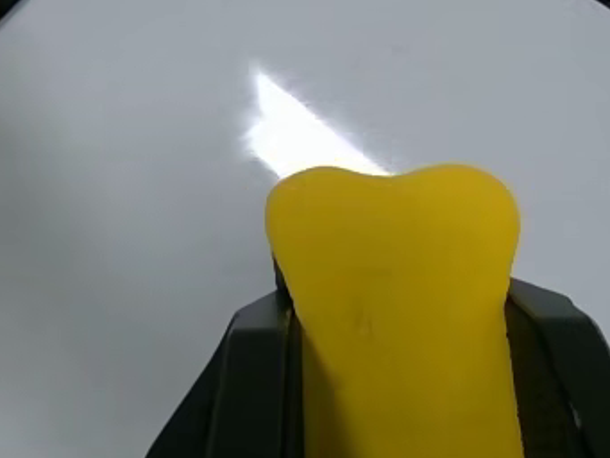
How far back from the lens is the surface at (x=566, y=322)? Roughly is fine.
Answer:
8 centimetres
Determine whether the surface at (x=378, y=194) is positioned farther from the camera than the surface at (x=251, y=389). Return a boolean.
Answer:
true
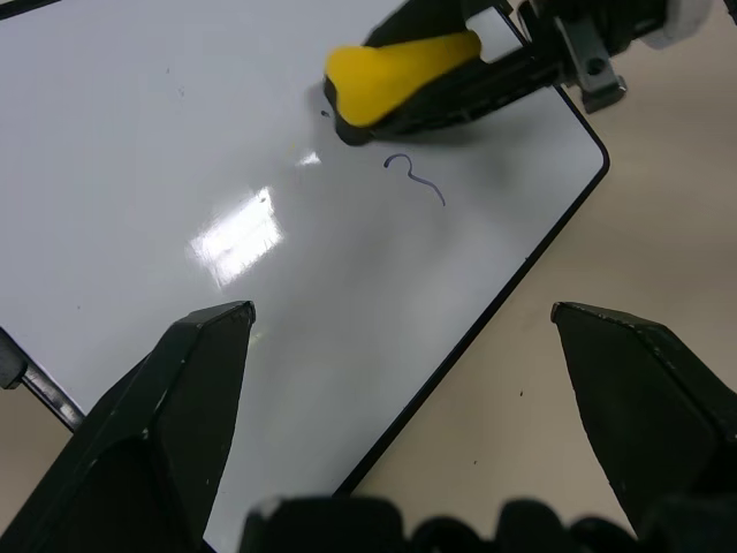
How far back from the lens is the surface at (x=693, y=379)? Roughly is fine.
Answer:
7 centimetres
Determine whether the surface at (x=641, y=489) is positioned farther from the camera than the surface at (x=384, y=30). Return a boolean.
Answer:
false
